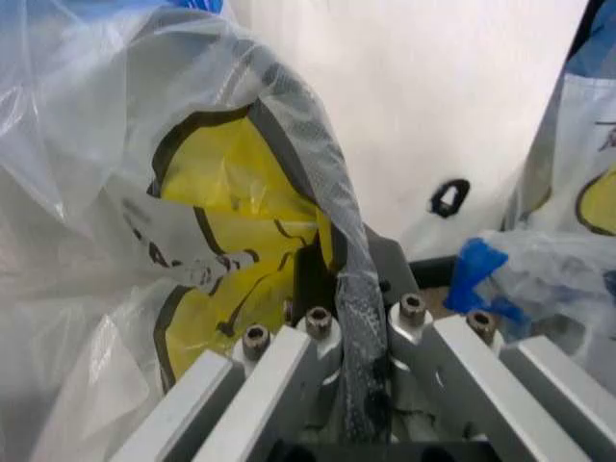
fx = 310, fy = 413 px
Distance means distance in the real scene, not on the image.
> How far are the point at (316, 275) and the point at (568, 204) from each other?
0.413 metres
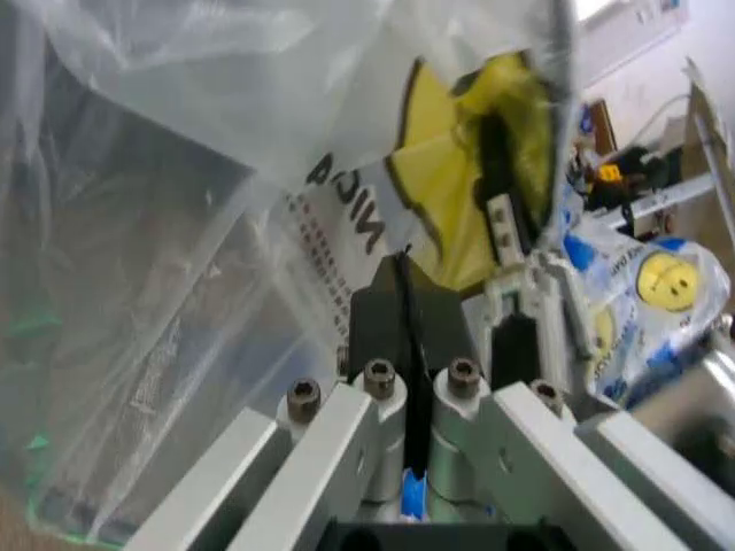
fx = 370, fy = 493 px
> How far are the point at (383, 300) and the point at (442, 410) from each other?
0.040 metres
